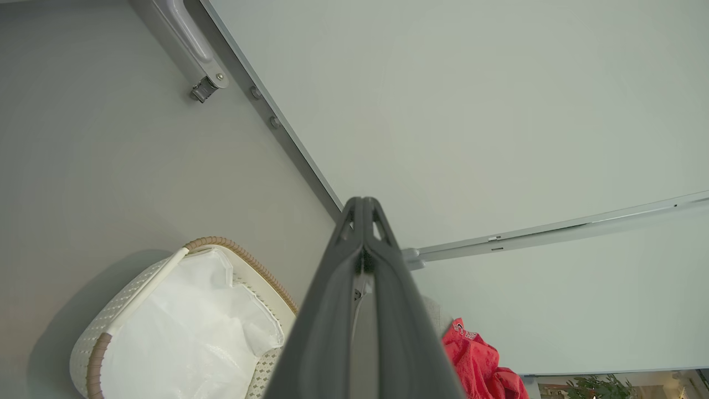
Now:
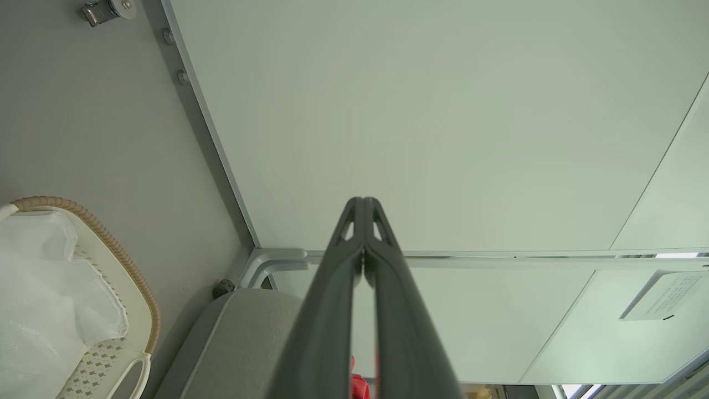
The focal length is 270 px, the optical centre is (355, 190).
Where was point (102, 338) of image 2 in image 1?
[267, 348]
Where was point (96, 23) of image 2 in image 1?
[204, 99]
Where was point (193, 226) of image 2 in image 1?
[312, 245]
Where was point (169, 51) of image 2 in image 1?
[258, 103]
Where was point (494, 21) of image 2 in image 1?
out of view
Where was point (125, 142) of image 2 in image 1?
[247, 186]
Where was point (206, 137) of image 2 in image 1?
[304, 165]
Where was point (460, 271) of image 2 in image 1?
[607, 237]
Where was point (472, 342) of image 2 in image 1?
[645, 320]
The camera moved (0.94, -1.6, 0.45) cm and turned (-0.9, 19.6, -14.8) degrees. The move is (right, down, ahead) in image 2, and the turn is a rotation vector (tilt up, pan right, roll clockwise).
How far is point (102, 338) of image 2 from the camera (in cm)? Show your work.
In image 1: (267, 348)
Lens distortion: too large to triangulate
Depth by eye ≈ 39.4 cm
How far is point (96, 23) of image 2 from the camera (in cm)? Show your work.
In image 1: (204, 99)
Lens distortion: too large to triangulate
Depth by eye ≈ 42.1 cm
